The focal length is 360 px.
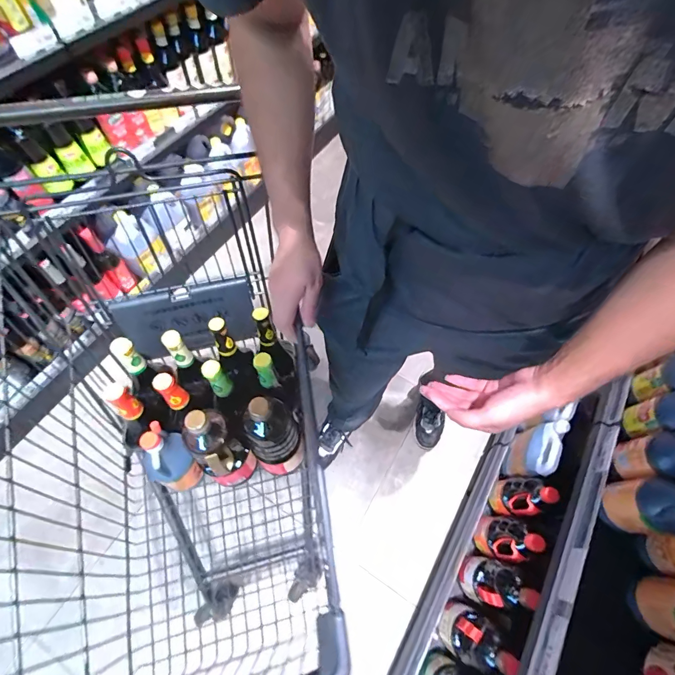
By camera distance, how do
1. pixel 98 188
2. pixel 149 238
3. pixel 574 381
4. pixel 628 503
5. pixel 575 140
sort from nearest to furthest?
pixel 575 140 < pixel 574 381 < pixel 628 503 < pixel 98 188 < pixel 149 238

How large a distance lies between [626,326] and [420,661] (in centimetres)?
93.0

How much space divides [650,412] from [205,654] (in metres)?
0.897

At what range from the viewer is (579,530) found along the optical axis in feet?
2.152

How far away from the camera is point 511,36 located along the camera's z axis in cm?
16.3

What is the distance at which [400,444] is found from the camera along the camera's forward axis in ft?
3.997

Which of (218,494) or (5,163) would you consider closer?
(218,494)

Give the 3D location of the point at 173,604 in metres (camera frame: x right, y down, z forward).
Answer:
(-0.287, 0.467, 0.627)

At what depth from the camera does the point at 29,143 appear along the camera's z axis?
0.840m

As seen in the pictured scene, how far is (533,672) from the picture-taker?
1.860 ft

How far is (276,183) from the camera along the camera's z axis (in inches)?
17.22

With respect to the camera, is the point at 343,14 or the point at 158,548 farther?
the point at 158,548

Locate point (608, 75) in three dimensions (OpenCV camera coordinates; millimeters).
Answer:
(128, -123, 168)

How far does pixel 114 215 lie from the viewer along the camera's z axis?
1115 mm

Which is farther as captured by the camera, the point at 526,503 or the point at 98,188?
the point at 98,188

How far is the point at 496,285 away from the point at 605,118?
7.32 inches

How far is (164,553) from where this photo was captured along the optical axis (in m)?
0.671

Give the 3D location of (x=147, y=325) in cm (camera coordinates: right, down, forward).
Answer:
(-37.8, -2.4, 71.1)

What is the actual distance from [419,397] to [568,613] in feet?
2.401

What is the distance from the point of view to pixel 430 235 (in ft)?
1.127

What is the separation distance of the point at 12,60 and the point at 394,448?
1.364 meters

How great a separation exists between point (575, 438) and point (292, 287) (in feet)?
2.664

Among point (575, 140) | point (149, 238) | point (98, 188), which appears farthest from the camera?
point (149, 238)
